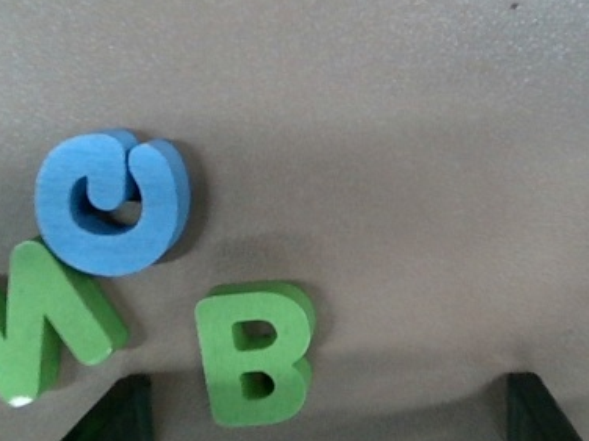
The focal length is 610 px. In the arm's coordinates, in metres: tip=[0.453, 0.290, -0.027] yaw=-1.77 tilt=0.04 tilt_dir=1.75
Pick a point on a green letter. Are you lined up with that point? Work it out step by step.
Green letter: at (257, 371)
Going straight down, the gripper lands at: (330, 382)
Error right in the image ≈ -0.015 m
Error up in the image ≈ 0.013 m
Image right, in the arm's axes = (cos(yaw), sin(yaw)) = (cos(-1.77), sin(-1.77)) = (-0.198, -0.980)
Image up, in the arm's axes = (-sin(yaw), cos(yaw)) = (0.980, -0.198)
Move = error right × image right + error up × image up = -0.015 × (-0.198, -0.980) + 0.013 × (0.980, -0.198) = (0.016, 0.012) m
Goal = tip + move = (0.453, 0.290) + (0.016, 0.012) = (0.469, 0.302) m
Length of the move = √(0.016² + 0.012²) = 0.02000 m
Lined up (within 0.02 m)? 0.02000 ≥ 0.02, so no
